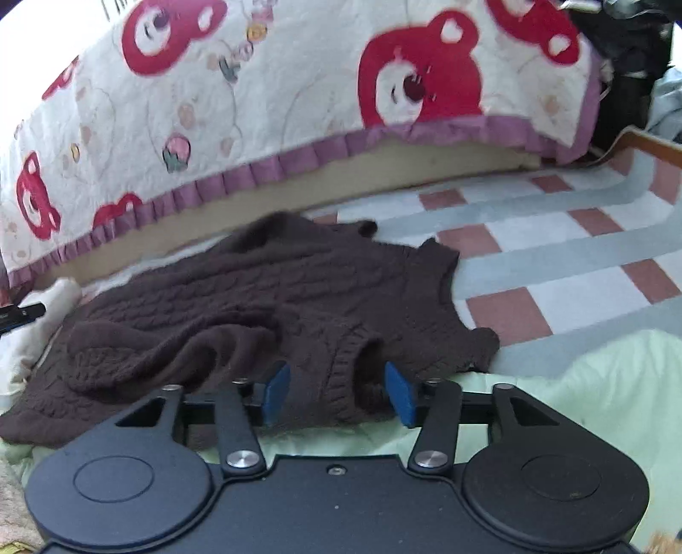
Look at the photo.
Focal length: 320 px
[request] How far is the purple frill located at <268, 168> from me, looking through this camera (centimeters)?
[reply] Around 48.7 centimeters.
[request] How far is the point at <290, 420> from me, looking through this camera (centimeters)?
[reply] Around 16.0 centimeters.
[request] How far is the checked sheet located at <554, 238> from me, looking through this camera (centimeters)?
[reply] Around 31.6 centimeters.
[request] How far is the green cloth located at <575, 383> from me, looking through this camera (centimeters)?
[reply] Around 14.0 centimeters.
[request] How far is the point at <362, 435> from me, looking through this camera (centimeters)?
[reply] Around 16.0 centimeters.
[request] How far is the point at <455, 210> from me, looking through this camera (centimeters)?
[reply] Around 41.7 centimeters.
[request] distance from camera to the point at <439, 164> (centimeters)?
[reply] Close to 48.5 centimeters.
